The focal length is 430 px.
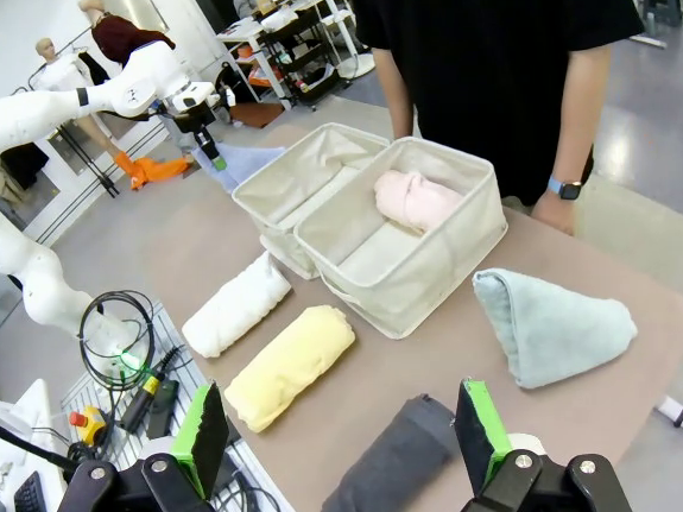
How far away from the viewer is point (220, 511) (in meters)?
0.707

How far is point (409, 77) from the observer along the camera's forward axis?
73.3 cm

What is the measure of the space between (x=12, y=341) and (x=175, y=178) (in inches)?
86.31

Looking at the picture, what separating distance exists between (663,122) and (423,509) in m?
2.357

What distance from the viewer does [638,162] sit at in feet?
5.659

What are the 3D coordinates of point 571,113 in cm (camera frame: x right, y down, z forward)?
(35.6, -22.2, 57.7)

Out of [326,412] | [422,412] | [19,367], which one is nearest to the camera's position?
[422,412]

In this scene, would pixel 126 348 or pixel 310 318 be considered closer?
pixel 310 318

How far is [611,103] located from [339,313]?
2316 millimetres

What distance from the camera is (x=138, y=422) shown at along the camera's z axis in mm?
913

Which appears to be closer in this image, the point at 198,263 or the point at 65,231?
the point at 198,263

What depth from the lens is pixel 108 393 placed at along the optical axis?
1.001 m

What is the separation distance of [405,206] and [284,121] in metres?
2.771

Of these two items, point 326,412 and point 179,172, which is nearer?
point 326,412

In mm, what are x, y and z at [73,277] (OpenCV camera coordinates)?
(-2305, 173, 3207)

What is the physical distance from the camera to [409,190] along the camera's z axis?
2.383ft

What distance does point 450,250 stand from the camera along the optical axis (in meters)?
0.611

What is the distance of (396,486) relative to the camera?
1.470ft

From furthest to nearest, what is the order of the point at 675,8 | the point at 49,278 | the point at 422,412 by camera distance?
the point at 675,8 > the point at 49,278 > the point at 422,412

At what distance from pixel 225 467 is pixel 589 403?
658 millimetres

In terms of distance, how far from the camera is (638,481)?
90.8cm

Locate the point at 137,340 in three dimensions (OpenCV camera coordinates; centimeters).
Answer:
(-54.3, 22.2, 104.3)

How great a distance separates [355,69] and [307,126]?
690 mm
